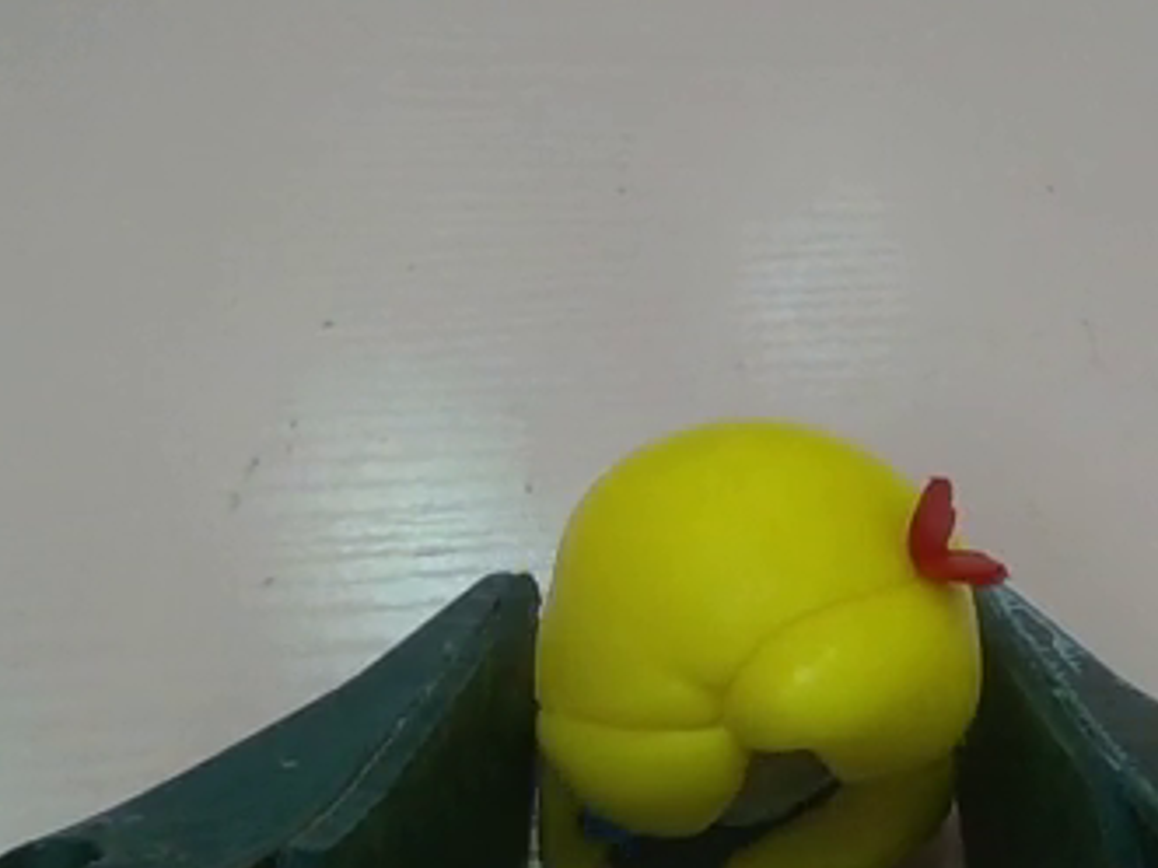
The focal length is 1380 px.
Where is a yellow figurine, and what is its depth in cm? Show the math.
Pixel: (743, 600)
Edges: (541, 631), (970, 717)
Apparent size = √((970 − 541)² + (717 − 631)²) = 438 px
Physical size ≈ 3.4 cm
Depth = focal length × physical size / apparent size = 1380 × 3.4 / 438 = 10.7 cm
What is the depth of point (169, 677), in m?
0.15
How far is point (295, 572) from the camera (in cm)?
15.6
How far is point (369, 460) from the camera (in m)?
0.17
